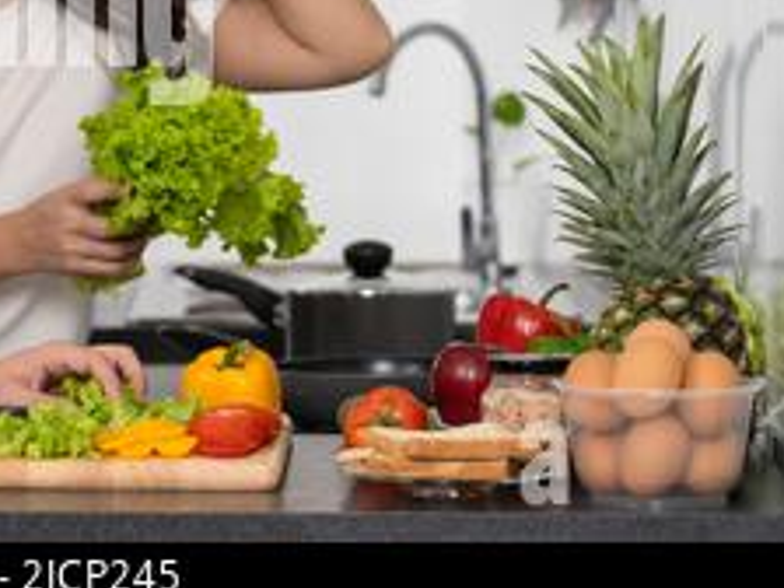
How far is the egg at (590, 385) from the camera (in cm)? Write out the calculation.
Endpoints: (593, 349), (593, 429)
True span: about 6.1 cm
Span in pixels = 429 - 349 = 80 px
Focal length: about 2780 px
Depth = focal length * true span / span in pixels = 2780 * 6.1 / 80 = 212.0 cm
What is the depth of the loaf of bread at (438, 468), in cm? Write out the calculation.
Endpoints: (343, 467), (515, 472)
True span: about 12.9 cm
Span in pixels = sqrt((515 - 343)^2 + (472 - 467)^2) = 172 px
Depth = focal length * true span / span in pixels = 2780 * 12.9 / 172 = 208.5 cm
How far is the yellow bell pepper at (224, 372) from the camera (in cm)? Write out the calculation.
Endpoints: (179, 379), (281, 381)
True span: about 8.8 cm
Span in pixels = sqrt((281 - 179)^2 + (381 - 379)^2) = 102 px
Depth = focal length * true span / span in pixels = 2780 * 8.8 / 102 = 239.8 cm
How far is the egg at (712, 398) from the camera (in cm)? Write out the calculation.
Endpoints: (712, 350), (712, 436)
True span: about 6.4 cm
Span in pixels = 436 - 350 = 86 px
Depth = focal length * true span / span in pixels = 2780 * 6.4 / 86 = 206.9 cm
